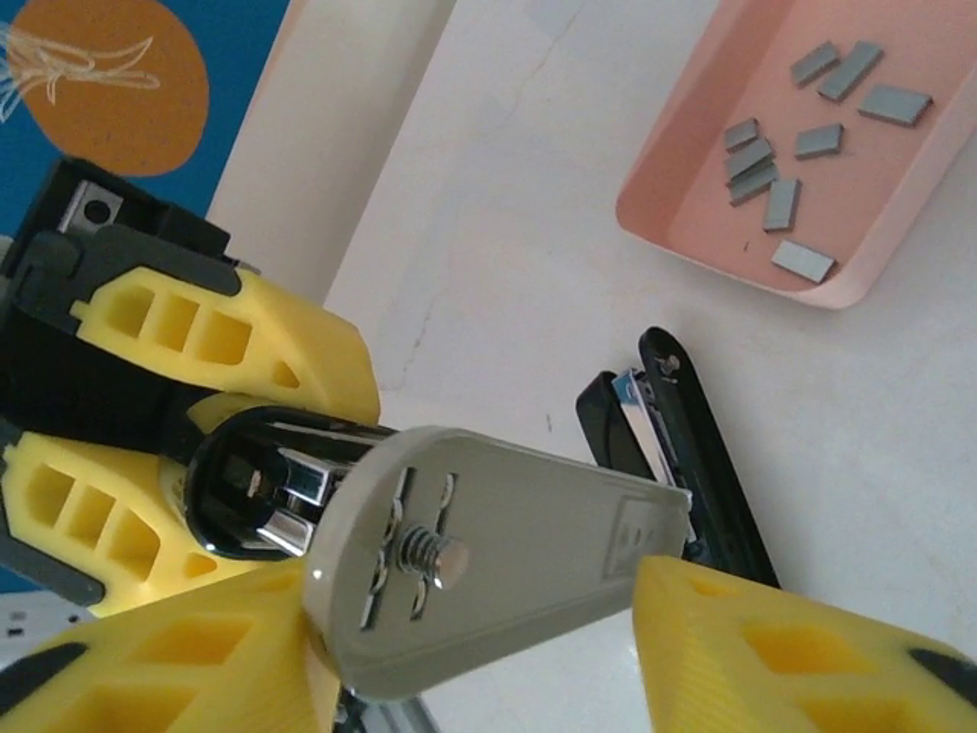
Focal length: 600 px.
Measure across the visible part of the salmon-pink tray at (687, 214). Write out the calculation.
Real size ≈ 13.4 cm
Edge pixels: (691, 58), (936, 185)
Size in pixels = √((936 − 691)² + (185 − 58)²) = 276 px
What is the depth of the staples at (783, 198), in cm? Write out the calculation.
Real size ≈ 2.7 cm
Edge pixels: (777, 231), (788, 179)
Size in pixels = √((788 − 777)² + (231 − 179)²) = 53 px
Distance from the camera = focal length × real size ÷ size in pixels = 600 × 2.7 ÷ 53 = 30.6 cm
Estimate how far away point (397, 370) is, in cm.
52.2
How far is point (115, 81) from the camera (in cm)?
54.6
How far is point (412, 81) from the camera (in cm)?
69.8
